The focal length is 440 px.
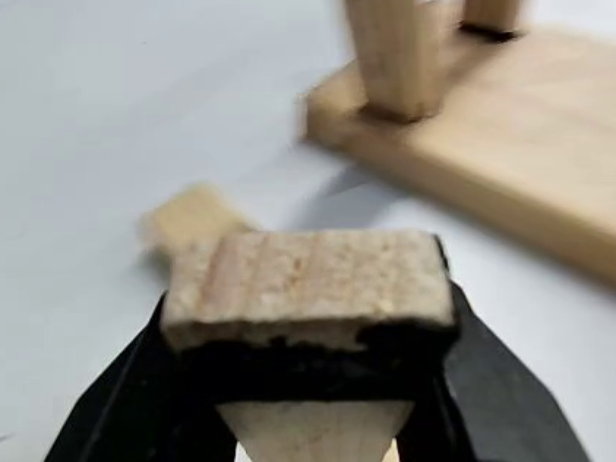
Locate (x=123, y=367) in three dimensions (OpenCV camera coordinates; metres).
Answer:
(-0.027, 0.020, 0.065)

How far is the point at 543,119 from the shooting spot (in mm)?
214

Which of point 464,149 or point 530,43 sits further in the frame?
point 530,43

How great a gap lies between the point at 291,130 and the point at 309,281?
21.3cm

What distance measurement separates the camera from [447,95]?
0.764 feet

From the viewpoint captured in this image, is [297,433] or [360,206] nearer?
[297,433]

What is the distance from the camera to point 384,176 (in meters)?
0.228

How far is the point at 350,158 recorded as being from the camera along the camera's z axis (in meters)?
0.238

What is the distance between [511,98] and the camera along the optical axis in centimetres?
22.6

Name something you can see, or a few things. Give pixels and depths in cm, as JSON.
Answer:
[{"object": "crossbar", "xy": [310, 290], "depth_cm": 5.7}]

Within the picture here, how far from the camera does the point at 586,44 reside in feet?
0.826

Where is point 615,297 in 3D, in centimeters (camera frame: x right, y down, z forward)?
(11.8, 2.6, 17.3)

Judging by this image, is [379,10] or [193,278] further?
[379,10]

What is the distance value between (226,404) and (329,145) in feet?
0.633

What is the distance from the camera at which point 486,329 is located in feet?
0.228

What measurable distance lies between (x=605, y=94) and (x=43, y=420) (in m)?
0.286

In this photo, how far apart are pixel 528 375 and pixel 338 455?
0.043 meters

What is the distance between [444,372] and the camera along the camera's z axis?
0.202 feet
